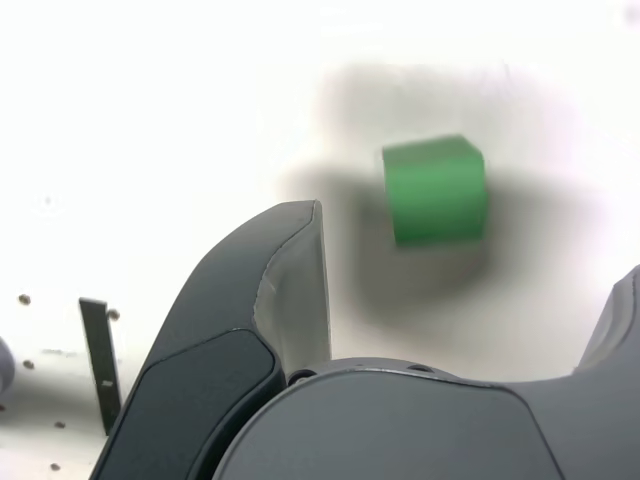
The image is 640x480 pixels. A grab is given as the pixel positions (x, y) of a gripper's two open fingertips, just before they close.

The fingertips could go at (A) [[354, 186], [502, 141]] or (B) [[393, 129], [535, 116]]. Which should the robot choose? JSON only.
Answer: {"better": "A", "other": "slips"}

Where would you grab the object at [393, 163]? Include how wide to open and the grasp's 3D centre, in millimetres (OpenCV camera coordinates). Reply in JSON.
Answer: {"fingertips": [[363, 191], [493, 176]], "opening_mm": 64, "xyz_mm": [56, -29, 197]}

